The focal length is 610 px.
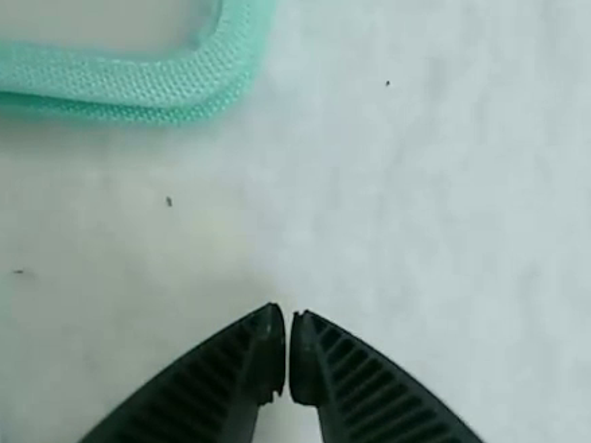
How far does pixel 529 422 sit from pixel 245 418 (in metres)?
0.10

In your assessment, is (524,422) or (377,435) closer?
(377,435)

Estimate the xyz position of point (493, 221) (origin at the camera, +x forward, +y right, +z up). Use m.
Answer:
(0.175, 0.058, 0.000)

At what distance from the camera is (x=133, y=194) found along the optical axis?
0.560 feet

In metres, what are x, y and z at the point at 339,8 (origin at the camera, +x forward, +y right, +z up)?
(0.182, 0.013, 0.063)

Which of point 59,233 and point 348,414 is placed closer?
point 348,414

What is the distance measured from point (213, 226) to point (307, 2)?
0.07 m

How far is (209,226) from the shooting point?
16.9cm

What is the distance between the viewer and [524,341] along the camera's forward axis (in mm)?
169

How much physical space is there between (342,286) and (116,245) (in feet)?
0.20

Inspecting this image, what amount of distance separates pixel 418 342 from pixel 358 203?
42 millimetres

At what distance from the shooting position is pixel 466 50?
0.18m

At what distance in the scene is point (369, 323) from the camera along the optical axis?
16.6cm

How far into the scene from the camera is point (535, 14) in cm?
18.4

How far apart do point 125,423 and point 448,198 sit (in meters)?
0.11

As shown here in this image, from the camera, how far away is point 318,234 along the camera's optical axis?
16.9 centimetres

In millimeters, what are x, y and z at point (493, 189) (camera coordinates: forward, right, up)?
(177, 58, 10)

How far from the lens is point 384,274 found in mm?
169

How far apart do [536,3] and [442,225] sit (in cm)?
7.5

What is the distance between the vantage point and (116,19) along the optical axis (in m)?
0.17

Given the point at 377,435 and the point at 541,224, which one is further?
the point at 541,224
